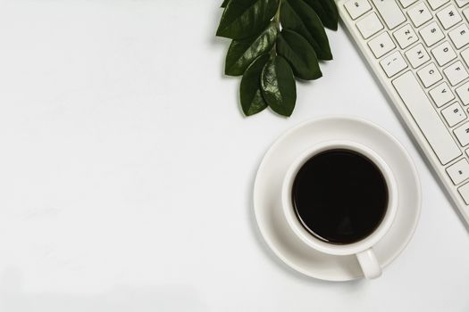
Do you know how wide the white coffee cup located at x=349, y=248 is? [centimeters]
~9.0 centimeters
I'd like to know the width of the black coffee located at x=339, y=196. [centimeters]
~7.9 centimeters
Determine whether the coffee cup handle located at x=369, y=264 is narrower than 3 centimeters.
yes
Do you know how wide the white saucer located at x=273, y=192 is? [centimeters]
~14.0 centimeters
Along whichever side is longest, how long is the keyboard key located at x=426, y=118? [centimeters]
~8.3 centimeters
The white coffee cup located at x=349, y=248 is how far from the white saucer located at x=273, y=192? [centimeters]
~8.8 centimeters
